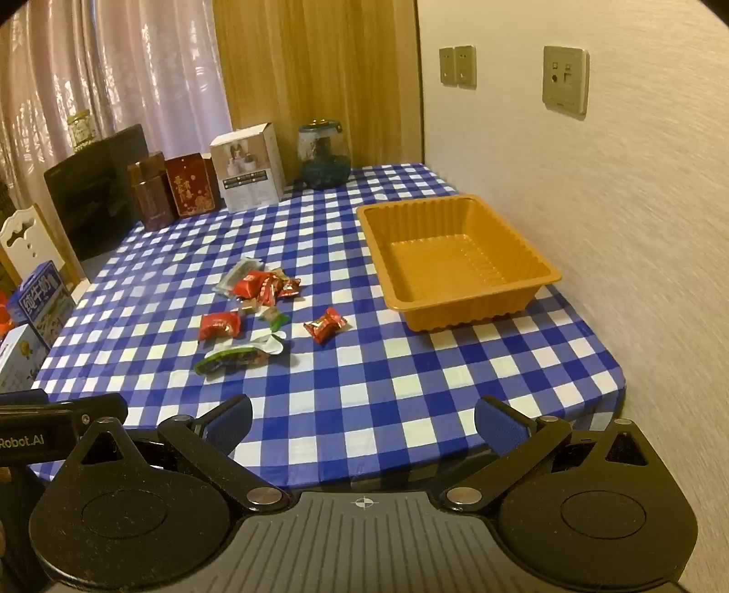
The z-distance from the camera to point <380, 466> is 281 mm.
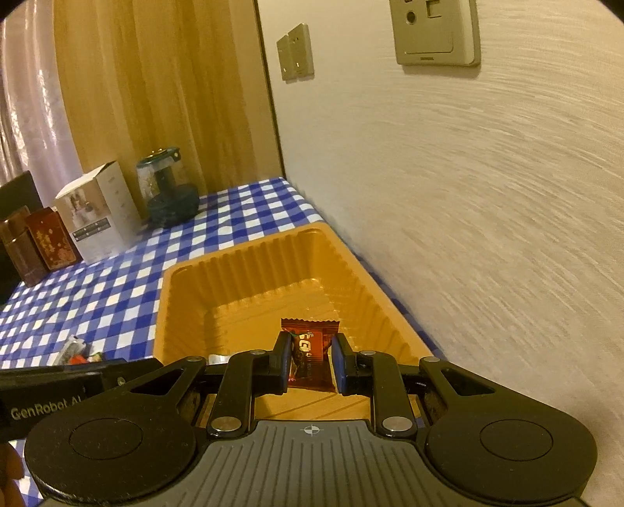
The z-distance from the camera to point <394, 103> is 219 mm.
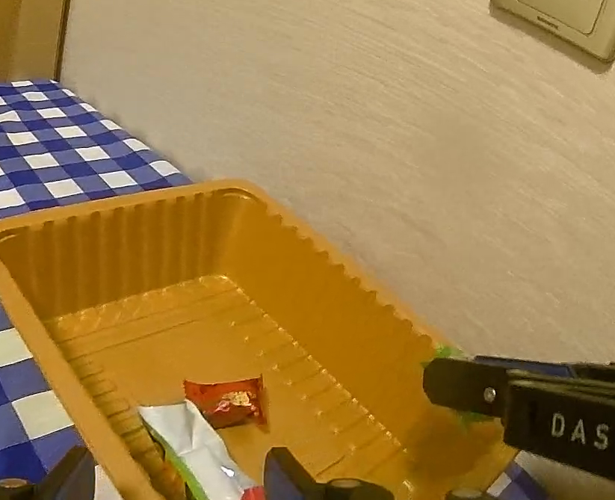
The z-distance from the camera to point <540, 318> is 337 mm.
